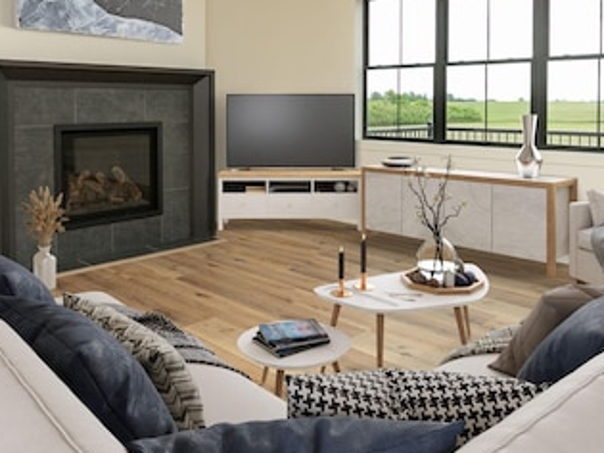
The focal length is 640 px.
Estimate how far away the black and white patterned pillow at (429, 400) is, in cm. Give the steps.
Edges: (287, 376), (529, 400)
Real size ~ 37.3 cm
Apparent size = sqrt((529 - 287)**2 + (400 - 376)**2) = 243 px
Depth = focal length * real size / apparent size = 640 * 37.3 / 243 = 98.2 cm
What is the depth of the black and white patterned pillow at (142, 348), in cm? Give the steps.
Edges: (77, 294), (201, 428)
Real size ~ 35.7 cm
Apparent size = sqrt((201 - 77)**2 + (428 - 294)**2) = 183 px
Depth = focal length * real size / apparent size = 640 * 35.7 / 183 = 124.9 cm
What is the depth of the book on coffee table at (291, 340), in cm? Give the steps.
Edges: (257, 343), (323, 326)
Real size ~ 22.6 cm
Apparent size = sqrt((323 - 257)**2 + (343 - 326)**2) = 68 px
Depth = focal length * real size / apparent size = 640 * 22.6 / 68 = 212.7 cm
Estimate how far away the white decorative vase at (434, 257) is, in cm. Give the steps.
Edges: (442, 236), (442, 286)
Real size ~ 21.8 cm
Apparent size = 286 - 236 = 50 px
Depth = focal length * real size / apparent size = 640 * 21.8 / 50 = 279.0 cm
